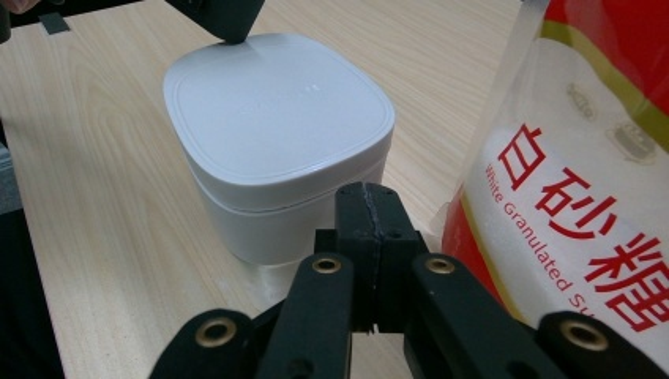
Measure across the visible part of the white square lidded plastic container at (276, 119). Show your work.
Physical span ≈ 7.4 cm
Edge pixels: (194, 176), (387, 98)
Span in pixels = √((387 - 194)² + (176 - 98)²) = 208 px
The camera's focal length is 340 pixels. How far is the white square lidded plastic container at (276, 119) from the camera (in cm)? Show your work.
Depth = focal length × physical span / span in pixels = 340 × 7.4 / 208 = 12.1 cm
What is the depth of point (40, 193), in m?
0.235
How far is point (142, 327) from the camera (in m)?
0.182
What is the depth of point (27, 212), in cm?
22.4
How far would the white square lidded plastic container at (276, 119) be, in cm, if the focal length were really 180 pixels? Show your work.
Depth = focal length × physical span / span in pixels = 180 × 7.4 / 208 = 6.4 cm
